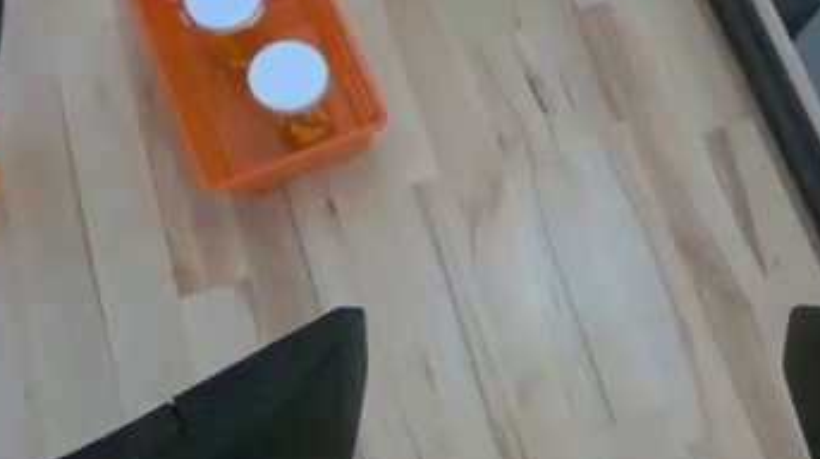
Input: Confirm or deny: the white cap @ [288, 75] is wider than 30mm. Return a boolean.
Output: true
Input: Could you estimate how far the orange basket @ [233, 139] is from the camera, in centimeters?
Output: In camera coordinates, the orange basket @ [233, 139] has a depth of 50.2cm.
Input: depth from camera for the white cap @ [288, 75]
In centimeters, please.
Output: The white cap @ [288, 75] has a depth from the camera of 44.4cm.
